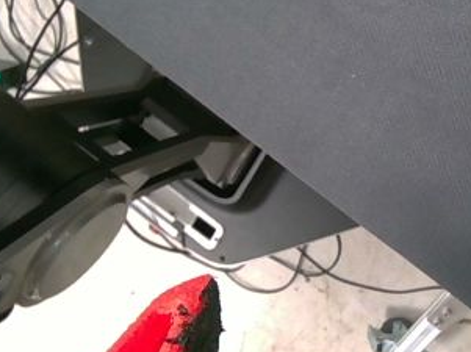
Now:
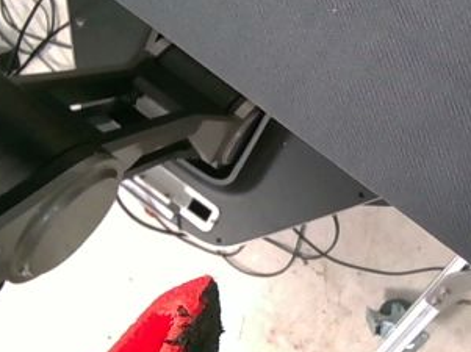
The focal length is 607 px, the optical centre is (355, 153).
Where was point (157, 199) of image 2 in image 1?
[162, 217]
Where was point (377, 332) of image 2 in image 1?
[379, 350]
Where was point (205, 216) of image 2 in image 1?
[209, 234]
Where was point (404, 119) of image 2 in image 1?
[419, 180]
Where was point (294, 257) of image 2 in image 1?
[297, 274]
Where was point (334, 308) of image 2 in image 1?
[335, 326]
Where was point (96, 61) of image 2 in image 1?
[105, 82]
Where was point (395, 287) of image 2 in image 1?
[396, 305]
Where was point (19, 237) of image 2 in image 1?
[30, 261]
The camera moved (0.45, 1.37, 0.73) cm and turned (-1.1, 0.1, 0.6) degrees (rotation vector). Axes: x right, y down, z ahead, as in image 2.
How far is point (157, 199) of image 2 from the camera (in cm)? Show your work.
In image 1: (162, 217)
Lens distortion: small
Corrected for the turn = (162, 217) rotated by (1.1, -0.1, -0.6) degrees = (162, 207)
Disparity in y = 207 − 199 = 8 px, too small to triangulate
Depth by eye ≈ 102.2 cm
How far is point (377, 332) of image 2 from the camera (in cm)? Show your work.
In image 1: (379, 350)
Lens distortion: small
Corrected for the turn = (379, 350) rotated by (1.1, -0.1, -0.6) degrees = (380, 337)
Disparity in y = 337 − 332 = 5 px, too small to triangulate
Depth by eye ≈ 135.9 cm
